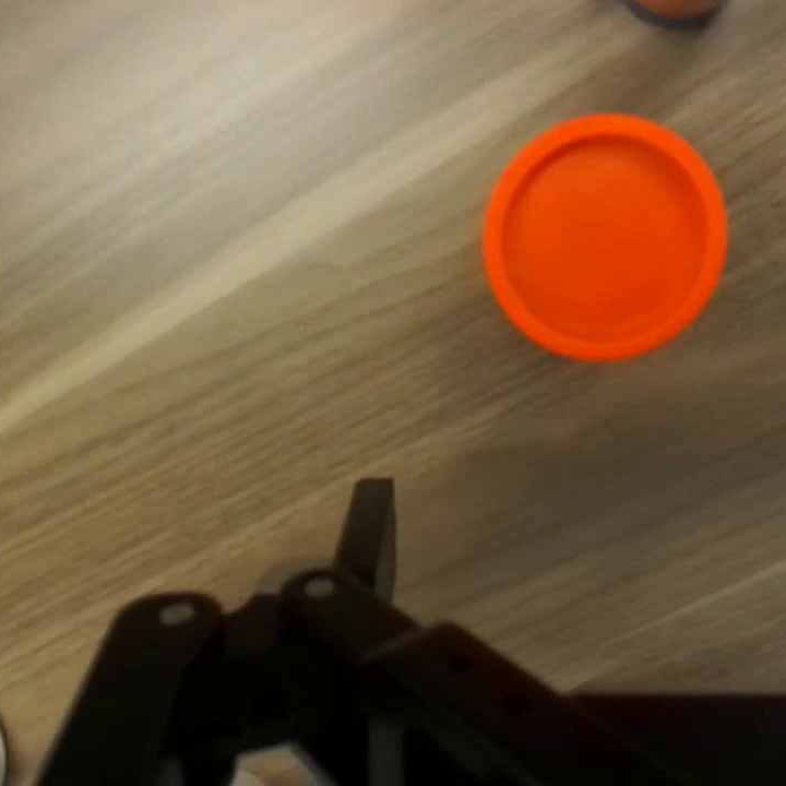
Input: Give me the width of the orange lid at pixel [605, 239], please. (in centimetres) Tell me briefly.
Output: The orange lid at pixel [605, 239]: about 5.0 centimeters.
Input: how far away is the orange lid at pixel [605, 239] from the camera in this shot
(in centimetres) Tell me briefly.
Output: The depth is 17.0 centimeters.
